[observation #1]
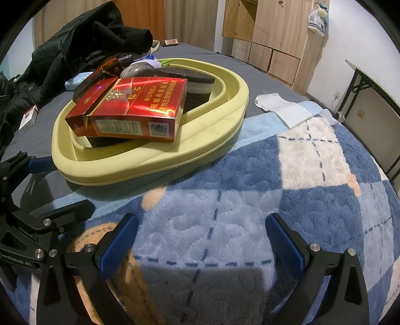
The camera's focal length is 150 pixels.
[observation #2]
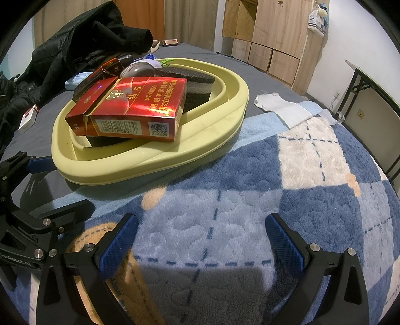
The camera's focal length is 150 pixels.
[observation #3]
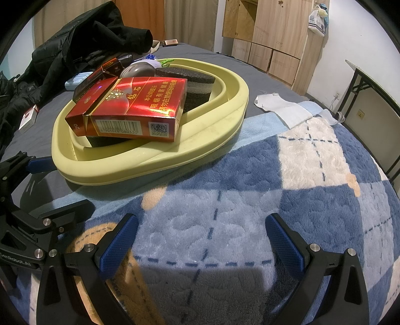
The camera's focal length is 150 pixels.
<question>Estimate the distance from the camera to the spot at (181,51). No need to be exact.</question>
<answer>about 40 cm</answer>
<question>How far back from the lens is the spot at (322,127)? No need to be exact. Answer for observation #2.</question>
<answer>about 16 cm</answer>
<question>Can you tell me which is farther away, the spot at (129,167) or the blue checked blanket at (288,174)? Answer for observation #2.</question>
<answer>the blue checked blanket at (288,174)</answer>
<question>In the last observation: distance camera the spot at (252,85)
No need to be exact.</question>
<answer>about 23 cm</answer>
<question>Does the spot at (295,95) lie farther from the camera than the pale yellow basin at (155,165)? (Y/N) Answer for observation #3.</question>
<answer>Y</answer>
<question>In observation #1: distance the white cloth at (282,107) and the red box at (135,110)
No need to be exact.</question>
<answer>about 19 cm</answer>
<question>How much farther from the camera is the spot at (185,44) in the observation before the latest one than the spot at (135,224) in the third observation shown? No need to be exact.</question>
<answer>41 cm</answer>
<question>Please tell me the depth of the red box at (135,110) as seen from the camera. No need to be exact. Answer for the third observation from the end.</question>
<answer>about 9 cm</answer>
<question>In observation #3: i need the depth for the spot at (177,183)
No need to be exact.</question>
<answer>about 12 cm</answer>
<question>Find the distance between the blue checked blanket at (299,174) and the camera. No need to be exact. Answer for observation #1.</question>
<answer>about 12 cm</answer>
